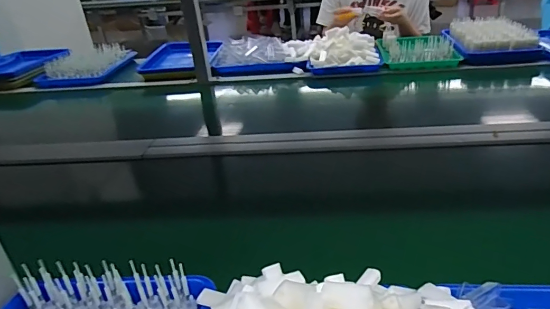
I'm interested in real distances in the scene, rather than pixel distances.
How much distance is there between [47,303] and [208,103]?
98.3 centimetres

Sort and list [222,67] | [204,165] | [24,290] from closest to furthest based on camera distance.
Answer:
1. [24,290]
2. [222,67]
3. [204,165]

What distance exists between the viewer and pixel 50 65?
1495 millimetres

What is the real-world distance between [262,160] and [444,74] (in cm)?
70.6

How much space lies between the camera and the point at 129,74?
1.690 m

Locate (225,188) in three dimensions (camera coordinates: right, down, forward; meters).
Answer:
(-0.178, 0.125, 1.552)

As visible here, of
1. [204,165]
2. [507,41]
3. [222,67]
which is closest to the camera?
[507,41]

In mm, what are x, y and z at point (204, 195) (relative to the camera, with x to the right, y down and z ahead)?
(-315, 184, 1918)

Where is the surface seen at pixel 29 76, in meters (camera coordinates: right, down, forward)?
(-0.899, -0.291, 1.572)

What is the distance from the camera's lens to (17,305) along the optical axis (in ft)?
1.684

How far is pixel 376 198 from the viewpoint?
1629mm

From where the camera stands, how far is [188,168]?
194.2 centimetres

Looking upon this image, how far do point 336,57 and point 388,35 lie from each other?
0.987ft

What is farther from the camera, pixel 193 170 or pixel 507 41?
pixel 193 170

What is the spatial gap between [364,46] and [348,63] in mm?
119

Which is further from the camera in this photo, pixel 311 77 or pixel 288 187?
pixel 288 187

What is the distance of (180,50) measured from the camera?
1.730 m

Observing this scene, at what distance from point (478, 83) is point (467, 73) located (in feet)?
0.198

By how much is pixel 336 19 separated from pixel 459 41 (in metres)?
0.515

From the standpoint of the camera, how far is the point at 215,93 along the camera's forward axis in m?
1.462

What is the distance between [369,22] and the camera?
1.788m

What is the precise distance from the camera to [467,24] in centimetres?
138.9

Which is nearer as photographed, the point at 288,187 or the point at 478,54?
the point at 478,54
